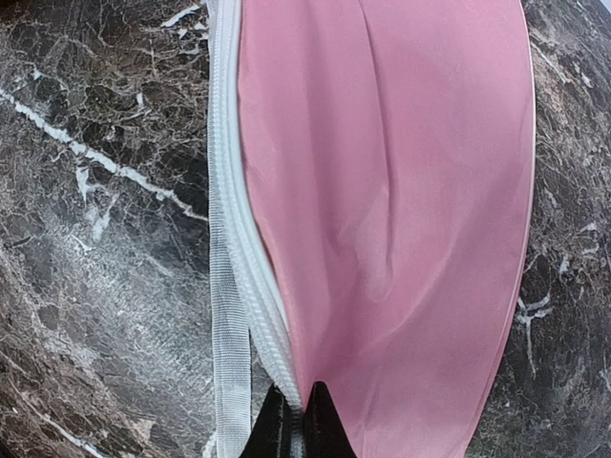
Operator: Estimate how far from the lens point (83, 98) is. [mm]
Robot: 157 mm
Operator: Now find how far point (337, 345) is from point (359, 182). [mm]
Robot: 72 mm
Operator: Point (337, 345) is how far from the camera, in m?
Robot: 0.132 m
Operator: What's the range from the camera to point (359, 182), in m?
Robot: 0.143 m
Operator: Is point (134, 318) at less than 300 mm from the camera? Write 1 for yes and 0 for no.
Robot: 1
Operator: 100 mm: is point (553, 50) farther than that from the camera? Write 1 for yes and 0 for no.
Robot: 1
